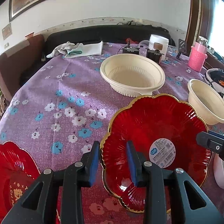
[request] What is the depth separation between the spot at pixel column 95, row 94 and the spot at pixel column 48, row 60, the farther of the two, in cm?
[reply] 90.2cm
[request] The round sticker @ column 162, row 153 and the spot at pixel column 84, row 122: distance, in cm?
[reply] 14.1cm
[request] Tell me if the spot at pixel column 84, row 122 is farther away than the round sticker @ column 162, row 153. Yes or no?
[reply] yes
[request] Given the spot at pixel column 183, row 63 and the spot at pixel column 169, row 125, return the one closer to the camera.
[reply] the spot at pixel column 169, row 125
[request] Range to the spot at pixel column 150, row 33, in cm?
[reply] 107.6cm
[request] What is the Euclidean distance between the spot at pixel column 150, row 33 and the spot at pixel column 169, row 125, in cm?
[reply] 149.8cm
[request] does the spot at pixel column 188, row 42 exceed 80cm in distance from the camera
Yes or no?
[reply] yes
